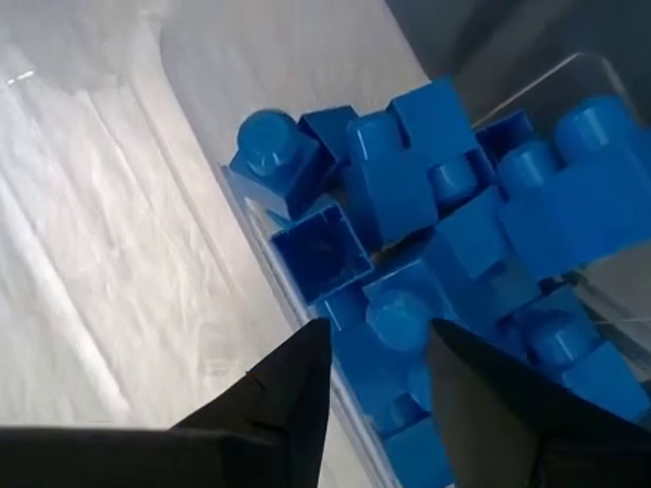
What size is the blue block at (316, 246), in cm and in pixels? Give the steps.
Real size ~ 3.1 cm
Edge pixels: (302, 220), (341, 288)
Size in the image = sqrt((341 - 302)**2 + (288 - 220)**2) = 78 px
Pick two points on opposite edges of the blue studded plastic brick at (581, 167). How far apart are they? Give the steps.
Real size ~ 5.5 cm
Edge pixels: (560, 121), (619, 248)
Size in the image = sqrt((619 - 560)**2 + (248 - 121)**2) = 140 px
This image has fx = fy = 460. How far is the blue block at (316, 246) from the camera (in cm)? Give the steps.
Distance from the camera = focal length * real size / size in the image = 460 * 3.1 / 78 = 18.3 cm
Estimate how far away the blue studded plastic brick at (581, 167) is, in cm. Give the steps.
Distance from the camera = focal length * real size / size in the image = 460 * 5.5 / 140 = 18.1 cm
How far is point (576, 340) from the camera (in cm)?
22.1
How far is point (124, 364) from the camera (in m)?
0.260
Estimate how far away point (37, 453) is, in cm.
3.5
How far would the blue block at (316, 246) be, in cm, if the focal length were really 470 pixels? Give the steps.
Distance from the camera = focal length * real size / size in the image = 470 * 3.1 / 78 = 18.7 cm
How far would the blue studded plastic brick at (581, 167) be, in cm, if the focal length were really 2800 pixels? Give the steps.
Distance from the camera = focal length * real size / size in the image = 2800 * 5.5 / 140 = 110.0 cm
